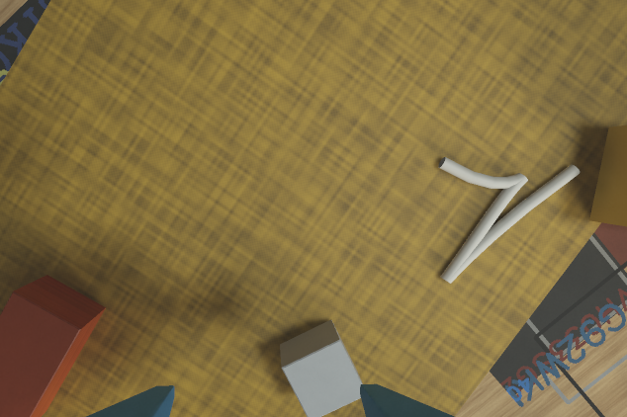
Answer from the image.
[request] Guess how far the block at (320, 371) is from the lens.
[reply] approx. 23.1 cm
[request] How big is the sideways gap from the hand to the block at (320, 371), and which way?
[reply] right 2.6 cm
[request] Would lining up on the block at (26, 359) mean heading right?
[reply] no
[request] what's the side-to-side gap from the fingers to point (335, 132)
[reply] right 3.6 cm
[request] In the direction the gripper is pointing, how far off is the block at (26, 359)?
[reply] approx. 6.9 cm
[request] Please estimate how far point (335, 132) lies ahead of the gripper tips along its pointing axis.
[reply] approx. 11.0 cm
